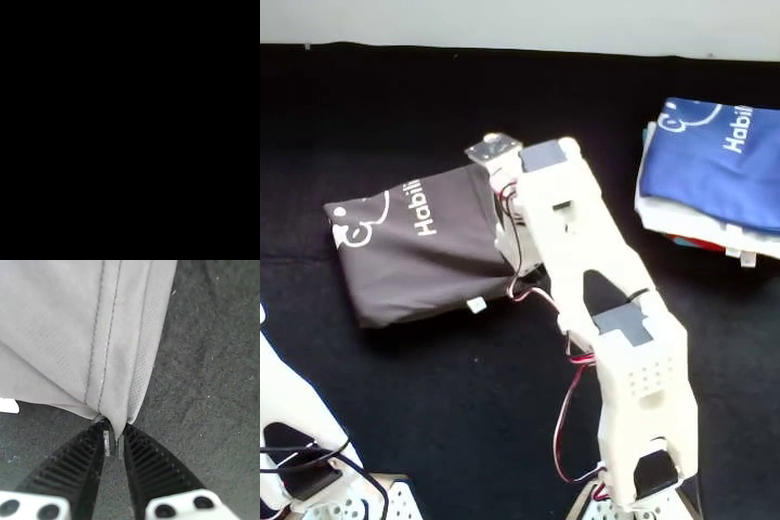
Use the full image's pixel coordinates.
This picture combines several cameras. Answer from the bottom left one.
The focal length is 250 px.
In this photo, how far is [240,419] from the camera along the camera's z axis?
7.07 inches

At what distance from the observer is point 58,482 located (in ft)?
0.287

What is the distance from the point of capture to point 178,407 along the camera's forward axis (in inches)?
6.92

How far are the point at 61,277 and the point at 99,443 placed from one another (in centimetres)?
8.4

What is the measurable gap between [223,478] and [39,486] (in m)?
0.172

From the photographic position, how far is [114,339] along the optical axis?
0.135 m

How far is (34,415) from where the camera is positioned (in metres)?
0.183

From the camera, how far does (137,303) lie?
0.127 meters

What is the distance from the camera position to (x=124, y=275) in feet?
0.400

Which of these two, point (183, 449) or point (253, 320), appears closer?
point (253, 320)

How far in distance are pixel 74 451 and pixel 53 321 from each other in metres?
0.072

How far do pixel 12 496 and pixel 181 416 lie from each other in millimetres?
128

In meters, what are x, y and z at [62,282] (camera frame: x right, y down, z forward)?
(-0.034, -0.054, 0.123)

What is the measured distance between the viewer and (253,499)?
223 millimetres

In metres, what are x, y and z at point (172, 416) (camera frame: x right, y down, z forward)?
(0.030, 0.019, 0.180)

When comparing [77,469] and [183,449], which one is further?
[183,449]

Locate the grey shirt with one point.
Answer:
(61, 331)

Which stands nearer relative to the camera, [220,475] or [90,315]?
[90,315]
